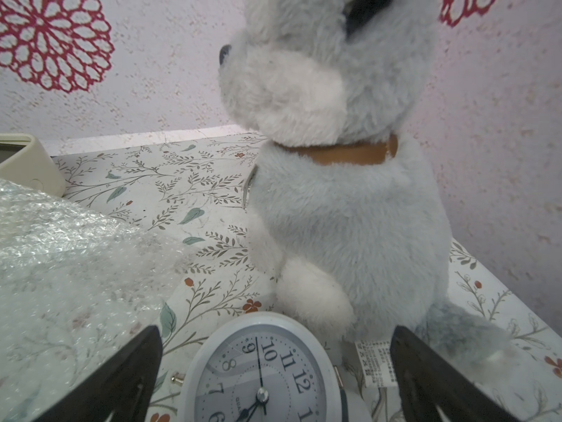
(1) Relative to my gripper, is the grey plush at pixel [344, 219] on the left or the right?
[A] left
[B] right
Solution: B
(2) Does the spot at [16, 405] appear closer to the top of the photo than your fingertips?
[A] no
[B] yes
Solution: A
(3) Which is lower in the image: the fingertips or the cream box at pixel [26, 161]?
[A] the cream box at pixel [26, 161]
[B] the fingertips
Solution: B
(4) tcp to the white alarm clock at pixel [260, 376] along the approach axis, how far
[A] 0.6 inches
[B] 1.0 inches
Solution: A
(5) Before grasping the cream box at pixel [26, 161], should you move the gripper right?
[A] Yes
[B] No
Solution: B
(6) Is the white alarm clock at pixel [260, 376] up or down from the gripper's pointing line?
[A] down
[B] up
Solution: A
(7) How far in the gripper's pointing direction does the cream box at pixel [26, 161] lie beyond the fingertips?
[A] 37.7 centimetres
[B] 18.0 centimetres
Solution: B
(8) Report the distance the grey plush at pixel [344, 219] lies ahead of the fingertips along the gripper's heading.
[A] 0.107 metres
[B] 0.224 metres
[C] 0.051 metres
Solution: C
